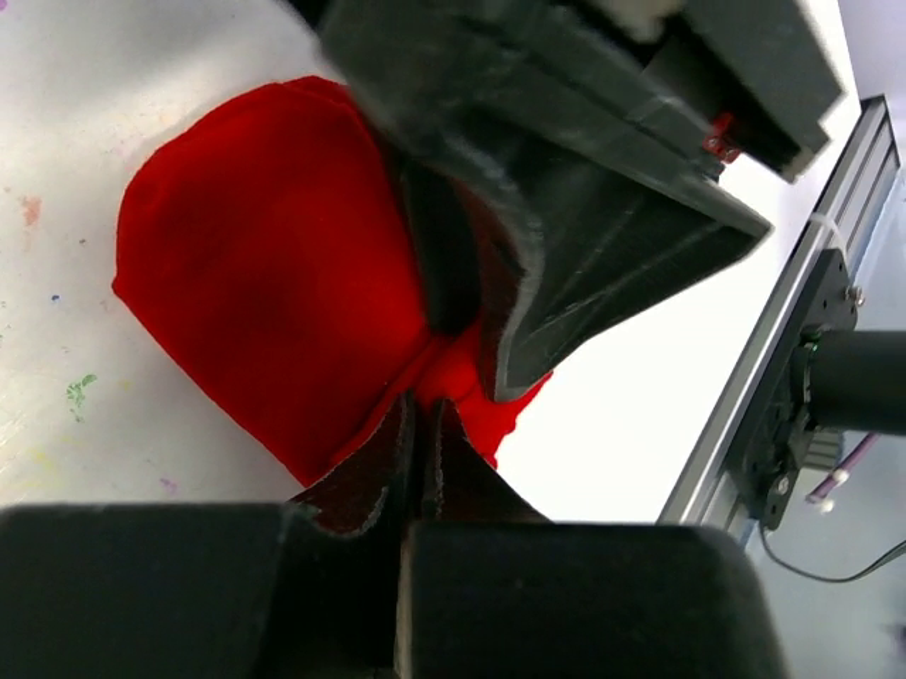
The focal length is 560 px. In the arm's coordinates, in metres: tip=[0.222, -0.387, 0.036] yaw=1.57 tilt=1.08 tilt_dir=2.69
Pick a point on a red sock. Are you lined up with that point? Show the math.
Red sock: at (269, 311)
Spot straight below the gripper: (378, 403)
Offset right in the image ~ -0.036 m
Offset up in the image ~ 0.026 m
Image right, in the arm's axes = (cos(yaw), sin(yaw)) = (cos(1.57), sin(1.57)) = (0.001, 1.000)
Image up, in the arm's axes = (-sin(yaw), cos(yaw)) = (-1.000, 0.001)
Move = offset right * image right + offset up * image up = -0.036 * (0.001, 1.000) + 0.026 * (-1.000, 0.001) = (-0.026, -0.036) m
New position = tip + move = (0.222, -0.387) + (-0.026, -0.036) = (0.196, -0.423) m
Length of the move = sqrt((-0.026)**2 + (-0.036)**2) = 0.044 m
Lined up (within 0.02 m)? 0.044 >= 0.02, so no
